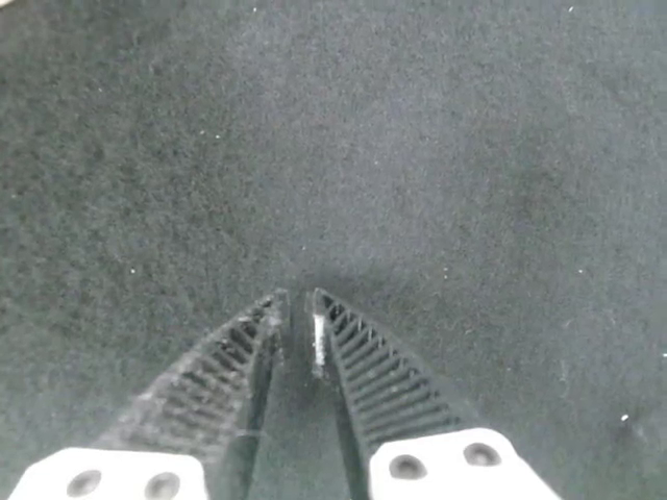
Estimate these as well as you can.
[request] Quick one: point (57, 177) or point (477, 108), which is farther out from the camera?
[reply] Point (477, 108).
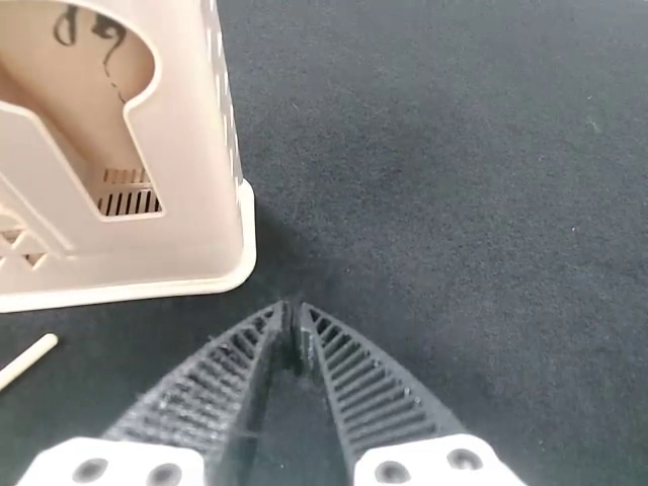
[request] Quick one: point (471, 169) or point (458, 269), which is farther out from the camera?
[reply] Point (471, 169).
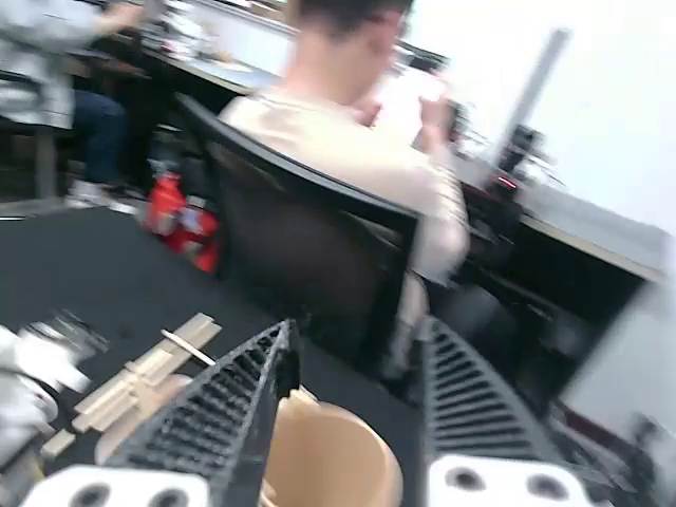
[request] Quick one: point (248, 236) or point (134, 48), which is farther out from the camera?
[reply] Point (134, 48).
